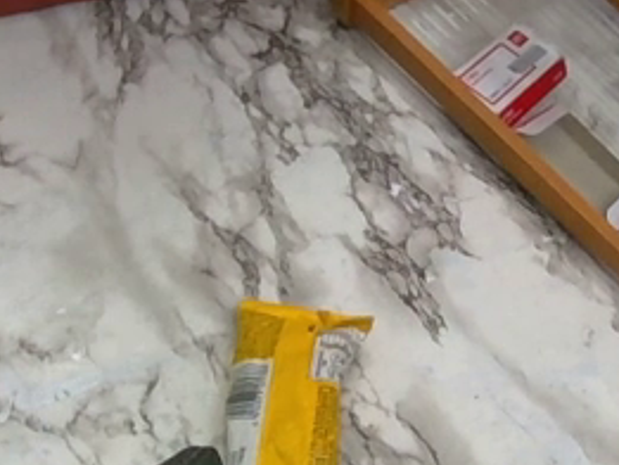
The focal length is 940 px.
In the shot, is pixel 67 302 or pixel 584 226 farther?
pixel 584 226

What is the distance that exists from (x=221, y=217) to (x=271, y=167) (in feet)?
0.137

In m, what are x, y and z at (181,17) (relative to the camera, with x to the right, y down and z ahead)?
(-0.067, -0.115, 0.546)

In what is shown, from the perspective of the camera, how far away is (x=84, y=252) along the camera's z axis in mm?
451

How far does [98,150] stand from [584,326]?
25.9 centimetres

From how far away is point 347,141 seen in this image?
516mm

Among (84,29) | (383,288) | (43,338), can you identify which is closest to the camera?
(43,338)

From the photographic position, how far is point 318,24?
1.845ft

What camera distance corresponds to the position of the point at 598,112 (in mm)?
564

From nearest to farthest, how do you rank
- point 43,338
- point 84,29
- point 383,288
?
point 43,338, point 383,288, point 84,29

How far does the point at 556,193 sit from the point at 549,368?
0.095 m

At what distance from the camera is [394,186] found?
50.3 cm

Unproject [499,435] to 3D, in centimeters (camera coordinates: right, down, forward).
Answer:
(8.9, 9.5, 42.8)

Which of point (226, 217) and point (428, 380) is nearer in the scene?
point (428, 380)

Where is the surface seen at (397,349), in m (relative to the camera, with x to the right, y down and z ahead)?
(0.042, 0.056, 0.447)

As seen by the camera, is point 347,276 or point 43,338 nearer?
point 43,338

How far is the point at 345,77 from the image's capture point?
0.542m

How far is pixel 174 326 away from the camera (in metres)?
0.436

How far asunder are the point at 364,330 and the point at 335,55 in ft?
0.617

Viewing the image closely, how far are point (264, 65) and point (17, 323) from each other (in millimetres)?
199

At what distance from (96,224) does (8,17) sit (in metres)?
0.133

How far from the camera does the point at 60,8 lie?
1.751 feet

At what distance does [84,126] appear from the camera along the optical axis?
1.614ft
